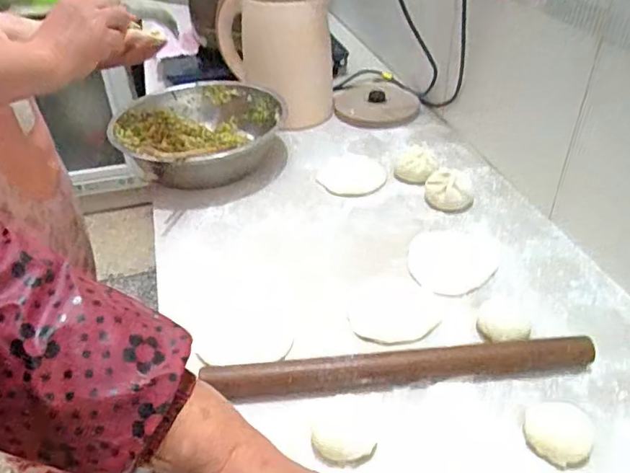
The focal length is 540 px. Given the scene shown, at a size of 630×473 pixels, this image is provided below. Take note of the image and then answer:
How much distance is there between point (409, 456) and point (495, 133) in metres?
0.617

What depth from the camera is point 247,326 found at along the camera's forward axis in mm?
676

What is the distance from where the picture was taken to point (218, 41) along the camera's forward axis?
1075mm

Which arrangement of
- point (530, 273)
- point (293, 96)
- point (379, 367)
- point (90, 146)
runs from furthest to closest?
point (90, 146), point (293, 96), point (530, 273), point (379, 367)

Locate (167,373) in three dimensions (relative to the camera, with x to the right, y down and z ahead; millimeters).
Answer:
(-83, 77, 305)

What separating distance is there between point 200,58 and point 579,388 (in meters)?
0.956

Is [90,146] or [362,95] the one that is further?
[90,146]

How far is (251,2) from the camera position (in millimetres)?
901

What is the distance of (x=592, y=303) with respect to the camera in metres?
0.606

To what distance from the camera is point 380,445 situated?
0.470 meters

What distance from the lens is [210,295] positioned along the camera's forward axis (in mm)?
704

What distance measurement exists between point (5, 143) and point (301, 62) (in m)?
0.515

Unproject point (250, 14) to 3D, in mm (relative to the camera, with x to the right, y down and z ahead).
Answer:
(-112, -385, 939)

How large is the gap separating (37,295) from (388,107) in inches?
32.30

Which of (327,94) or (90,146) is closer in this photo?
(327,94)

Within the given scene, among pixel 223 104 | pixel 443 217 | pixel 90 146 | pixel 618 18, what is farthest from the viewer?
pixel 90 146

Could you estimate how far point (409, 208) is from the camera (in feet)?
2.520

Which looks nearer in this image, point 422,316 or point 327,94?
point 422,316

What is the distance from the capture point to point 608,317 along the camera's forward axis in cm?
58.4

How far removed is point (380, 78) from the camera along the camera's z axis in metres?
1.134

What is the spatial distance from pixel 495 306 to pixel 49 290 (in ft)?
1.522

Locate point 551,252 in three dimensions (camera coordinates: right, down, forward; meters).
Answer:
(0.297, 0.020, 0.683)

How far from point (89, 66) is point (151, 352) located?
0.449 meters
